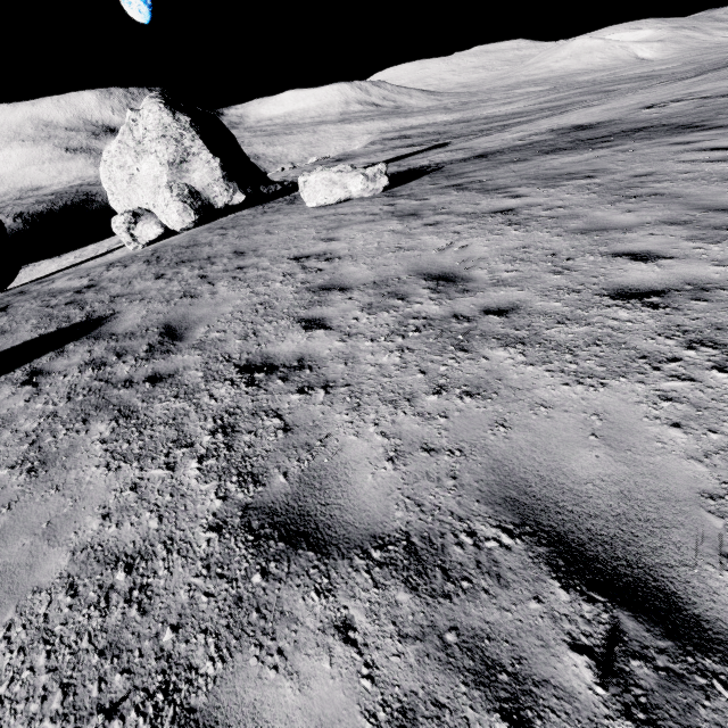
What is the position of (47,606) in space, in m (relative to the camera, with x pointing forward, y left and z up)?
(2.27, 1.98, -1.51)

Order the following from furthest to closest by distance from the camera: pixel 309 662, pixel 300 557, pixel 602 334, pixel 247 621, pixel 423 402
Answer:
pixel 602 334
pixel 423 402
pixel 300 557
pixel 247 621
pixel 309 662

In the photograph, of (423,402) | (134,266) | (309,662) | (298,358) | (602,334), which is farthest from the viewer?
(134,266)

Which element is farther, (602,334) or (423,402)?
(602,334)

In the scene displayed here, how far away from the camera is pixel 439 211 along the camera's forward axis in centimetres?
823

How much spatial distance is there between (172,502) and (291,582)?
4.16 ft

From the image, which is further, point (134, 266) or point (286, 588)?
point (134, 266)

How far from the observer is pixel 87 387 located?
4.64m

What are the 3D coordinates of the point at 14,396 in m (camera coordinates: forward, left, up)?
(4.82, 4.63, -0.43)

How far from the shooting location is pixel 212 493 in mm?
2762

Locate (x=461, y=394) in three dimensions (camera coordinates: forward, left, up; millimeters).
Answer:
(3078, -822, -255)

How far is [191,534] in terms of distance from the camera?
8.19 ft

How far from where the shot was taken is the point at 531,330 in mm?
3629

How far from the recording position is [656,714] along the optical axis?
1.39 m

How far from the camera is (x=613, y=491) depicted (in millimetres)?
2123

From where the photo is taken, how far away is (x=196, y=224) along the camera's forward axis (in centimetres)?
1717

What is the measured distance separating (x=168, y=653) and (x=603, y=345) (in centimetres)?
379

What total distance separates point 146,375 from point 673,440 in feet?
17.2

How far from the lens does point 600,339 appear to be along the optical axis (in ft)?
10.8

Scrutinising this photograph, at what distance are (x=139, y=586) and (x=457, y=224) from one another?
7101mm

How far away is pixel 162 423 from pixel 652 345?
456 centimetres

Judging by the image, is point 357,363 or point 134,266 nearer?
point 357,363

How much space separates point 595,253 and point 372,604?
494cm
